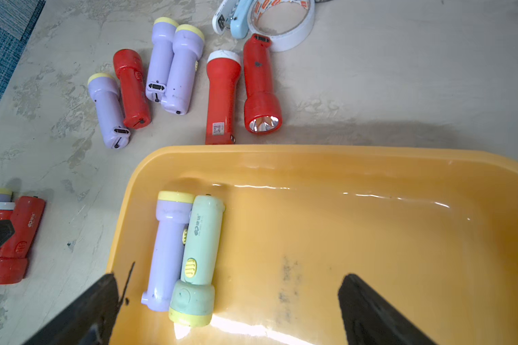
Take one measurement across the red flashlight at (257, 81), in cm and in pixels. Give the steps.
Physical size ≈ 12.1 cm
Edges: (251, 36), (265, 133)
Size in pixels = √((265 − 251)² + (133 − 36)²) = 98 px
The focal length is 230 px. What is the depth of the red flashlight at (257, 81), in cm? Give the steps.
Distance = focal length × physical size / size in pixels = 230 × 12.1 / 98 = 28.4 cm
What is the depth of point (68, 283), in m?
0.337
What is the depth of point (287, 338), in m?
0.230
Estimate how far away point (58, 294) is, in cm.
33.7
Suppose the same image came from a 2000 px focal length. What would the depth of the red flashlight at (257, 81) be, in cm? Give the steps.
Distance = focal length × physical size / size in pixels = 2000 × 12.1 / 98 = 246.9 cm
